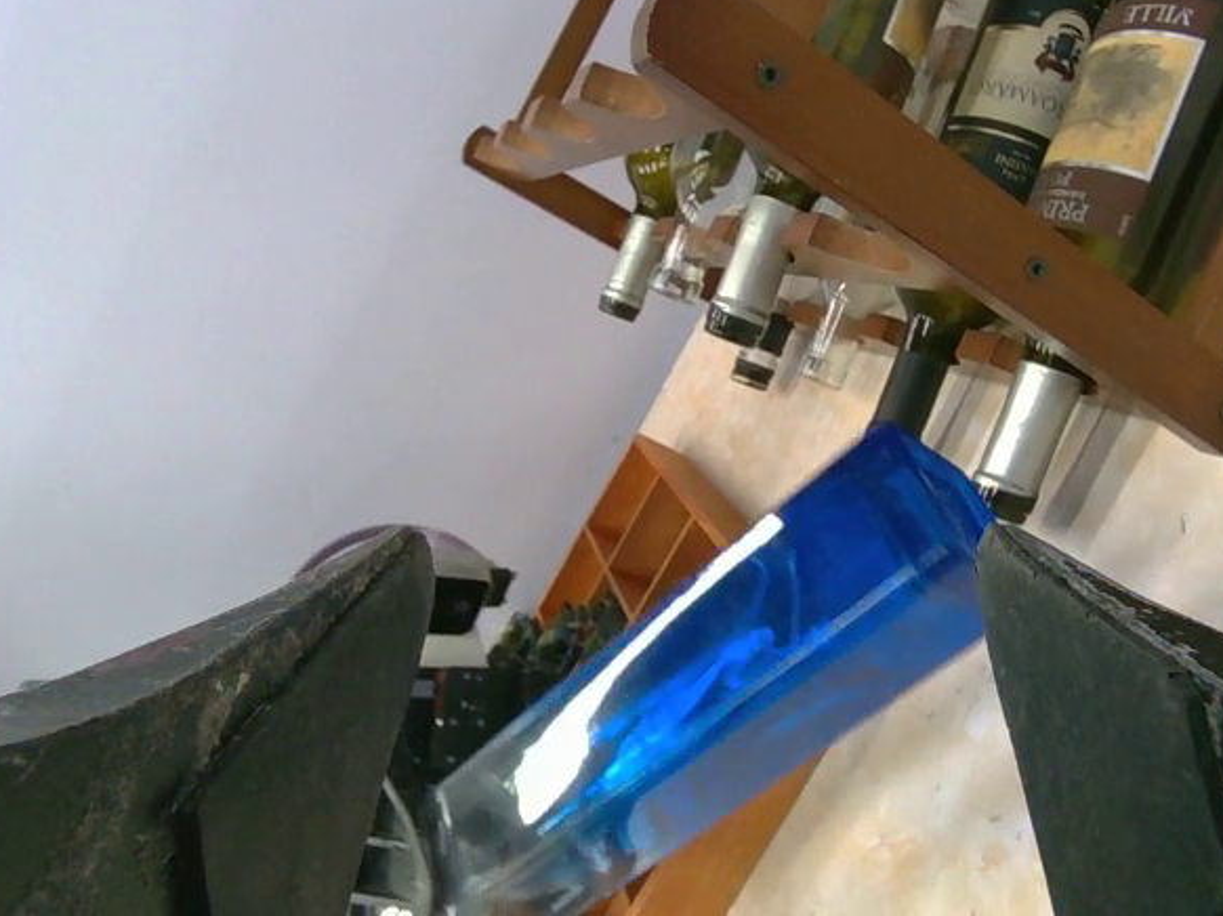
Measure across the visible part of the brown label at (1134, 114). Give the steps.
Real size ≈ 4.3 cm
Endpoints: (1076, 91), (1172, 129)
Size in the image = √((1172 - 1076)² + (129 - 91)²) = 103 px
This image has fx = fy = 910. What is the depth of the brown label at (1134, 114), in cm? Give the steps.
Depth = focal length × real size / size in the image = 910 × 4.3 / 103 = 38.0 cm
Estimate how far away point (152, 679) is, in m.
0.08
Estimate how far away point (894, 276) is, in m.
0.37
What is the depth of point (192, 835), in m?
0.08
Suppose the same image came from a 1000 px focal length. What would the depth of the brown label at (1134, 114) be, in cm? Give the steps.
Depth = focal length × real size / size in the image = 1000 × 4.3 / 103 = 41.7 cm
